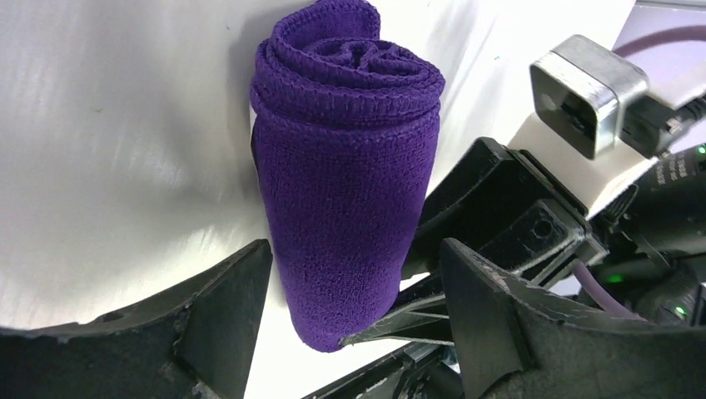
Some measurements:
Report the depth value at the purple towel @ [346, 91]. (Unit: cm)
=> 10.2 centimetres
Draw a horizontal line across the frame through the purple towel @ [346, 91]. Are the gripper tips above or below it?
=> below
